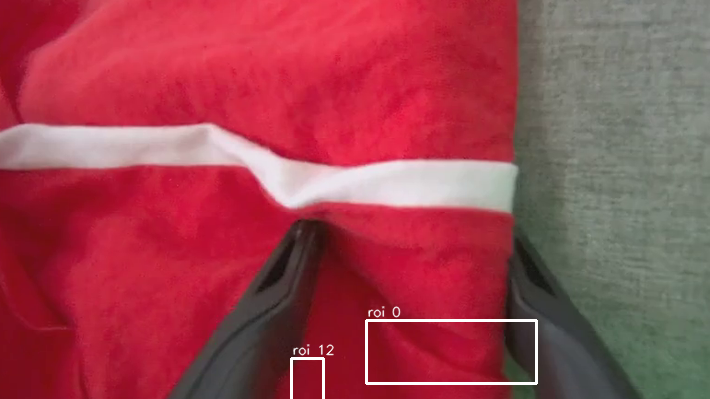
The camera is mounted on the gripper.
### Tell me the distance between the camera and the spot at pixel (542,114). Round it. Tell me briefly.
The spot at pixel (542,114) sits about 9 centimetres away.

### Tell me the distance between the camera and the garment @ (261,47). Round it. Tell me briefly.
It's 10 centimetres away.

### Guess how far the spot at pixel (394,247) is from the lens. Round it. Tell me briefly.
Close to 9 centimetres.

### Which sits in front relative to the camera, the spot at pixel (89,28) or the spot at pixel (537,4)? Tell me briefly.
The closer one is the spot at pixel (537,4).

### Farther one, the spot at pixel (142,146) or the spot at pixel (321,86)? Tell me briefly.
The spot at pixel (142,146) is the farther one.

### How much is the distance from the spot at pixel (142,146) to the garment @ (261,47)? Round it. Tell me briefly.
Around 4 centimetres, point to point.

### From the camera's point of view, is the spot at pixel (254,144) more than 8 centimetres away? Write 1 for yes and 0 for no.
1

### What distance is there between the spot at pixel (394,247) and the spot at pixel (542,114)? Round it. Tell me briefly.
Looks like 4 centimetres.

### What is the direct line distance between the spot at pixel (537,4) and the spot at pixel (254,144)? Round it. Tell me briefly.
Around 7 centimetres.

